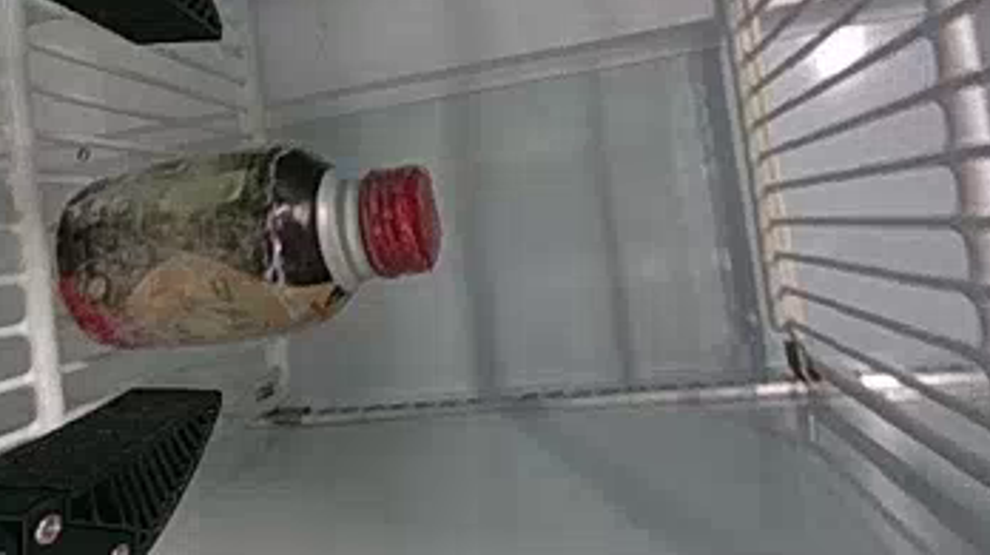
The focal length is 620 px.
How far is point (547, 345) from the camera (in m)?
0.361
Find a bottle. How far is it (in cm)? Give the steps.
Position in the image: (223, 249)
Edges: (234, 154), (262, 334)
Size in the image = √((262 − 234)² + (334 − 154)²) = 182 px
Physical size ≈ 6.2 cm
Distance = focal length × physical size / size in the image = 620 × 6.2 / 182 = 21.1 cm
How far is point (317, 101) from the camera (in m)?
0.383
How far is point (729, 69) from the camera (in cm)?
33.6
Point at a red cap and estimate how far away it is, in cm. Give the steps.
Position in the image: (399, 206)
Edges: (392, 172), (407, 273)
Size in the image = √((407 − 392)² + (273 − 172)²) = 102 px
Physical size ≈ 3.3 cm
Distance = focal length × physical size / size in the image = 620 × 3.3 / 102 = 20.1 cm
